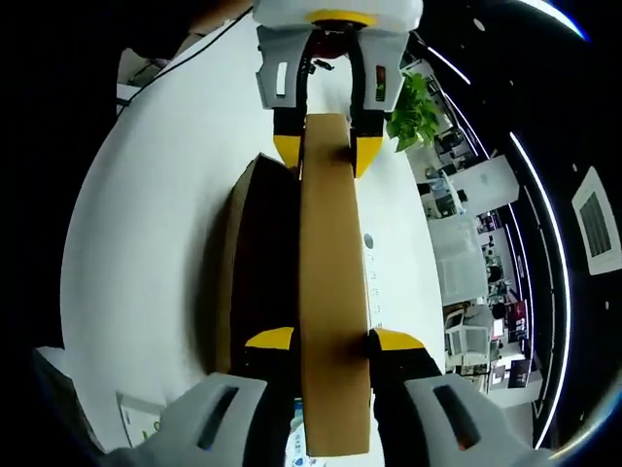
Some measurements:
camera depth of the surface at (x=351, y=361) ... 4.0 inches
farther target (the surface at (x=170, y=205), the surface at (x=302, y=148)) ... the surface at (x=170, y=205)
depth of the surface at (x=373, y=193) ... 25.0 inches
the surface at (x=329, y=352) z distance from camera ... 4.1 inches
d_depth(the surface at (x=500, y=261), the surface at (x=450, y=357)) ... 72.2 inches
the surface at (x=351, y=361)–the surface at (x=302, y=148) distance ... 6.6 inches
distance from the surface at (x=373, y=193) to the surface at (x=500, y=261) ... 211.1 inches
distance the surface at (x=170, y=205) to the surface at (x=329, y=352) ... 10.8 inches
